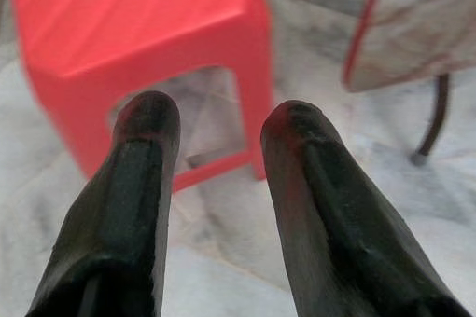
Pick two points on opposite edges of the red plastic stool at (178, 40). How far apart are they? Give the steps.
Real size ≈ 26.6 cm
Edge pixels: (22, 64), (270, 26)
Size in pixels = √((270 - 22)² + (64 - 26)²) = 251 px
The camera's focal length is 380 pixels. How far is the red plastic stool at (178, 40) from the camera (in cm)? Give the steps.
Distance = focal length × real size / size in pixels = 380 × 26.6 / 251 = 40.3 cm
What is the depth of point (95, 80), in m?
0.37
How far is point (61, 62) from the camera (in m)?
0.38
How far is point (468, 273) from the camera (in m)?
0.63
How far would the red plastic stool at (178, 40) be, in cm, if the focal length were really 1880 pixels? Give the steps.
Distance = focal length × real size / size in pixels = 1880 × 26.6 / 251 = 199.2 cm
